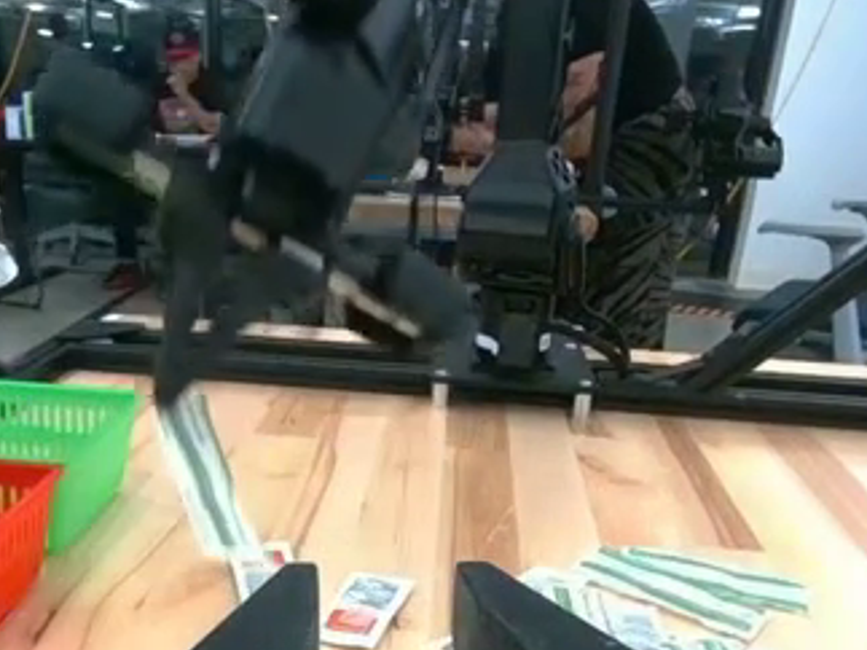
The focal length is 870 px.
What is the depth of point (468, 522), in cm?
49.1
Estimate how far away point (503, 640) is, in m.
0.086
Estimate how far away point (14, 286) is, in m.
3.791
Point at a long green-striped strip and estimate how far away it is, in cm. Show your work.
Position in the image: (632, 581)
Edges: (581, 562), (759, 629)
Size in the image = sqrt((759 - 581)**2 + (629 - 562)**2) = 190 px
Real size ~ 8.7 cm
Distance = focal length * real size / size in the image = 870 * 8.7 / 190 = 39.8 cm
